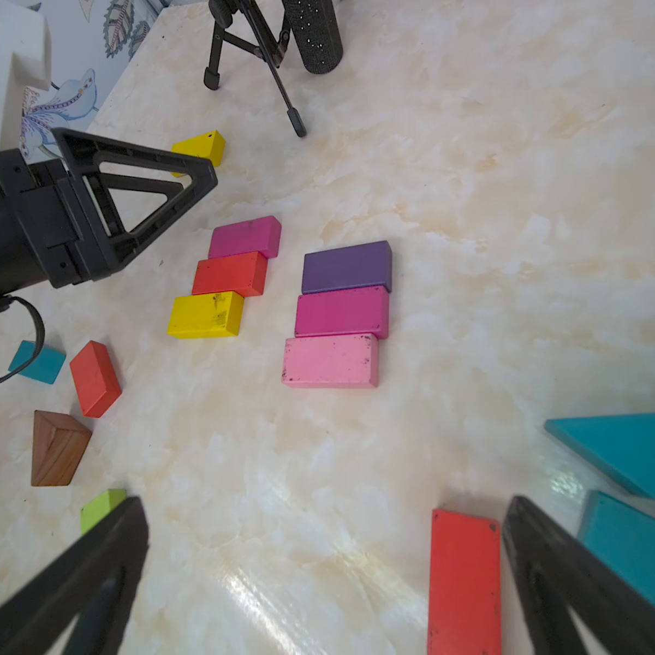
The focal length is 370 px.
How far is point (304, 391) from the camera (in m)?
0.242
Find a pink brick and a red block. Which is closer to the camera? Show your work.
Pink brick: at (327, 362), depth: about 22.6 cm
Red block: at (465, 537), depth: about 16.7 cm
Compare the depths: 16.7 < 22.6
Closer to the camera: red block
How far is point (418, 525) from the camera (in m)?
0.189
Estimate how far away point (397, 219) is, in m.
0.258
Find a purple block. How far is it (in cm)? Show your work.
Pixel: (352, 267)
Endpoints: (303, 268), (392, 266)
Size in the image = sqrt((392 - 303)^2 + (268 - 266)^2) = 89 px
True size: about 6.2 cm
Depth = focal length * true size / size in the image = 370 * 6.2 / 89 = 25.8 cm
